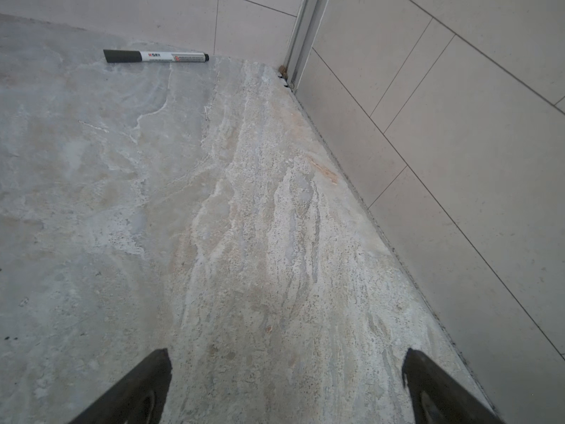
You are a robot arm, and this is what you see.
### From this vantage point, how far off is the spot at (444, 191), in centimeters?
27 centimeters

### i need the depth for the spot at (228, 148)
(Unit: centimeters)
29 centimeters

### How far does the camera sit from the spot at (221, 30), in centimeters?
41 centimeters

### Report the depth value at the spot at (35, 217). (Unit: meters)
0.18 meters

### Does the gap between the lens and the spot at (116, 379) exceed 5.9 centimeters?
Yes

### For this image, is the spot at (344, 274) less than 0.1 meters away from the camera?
No

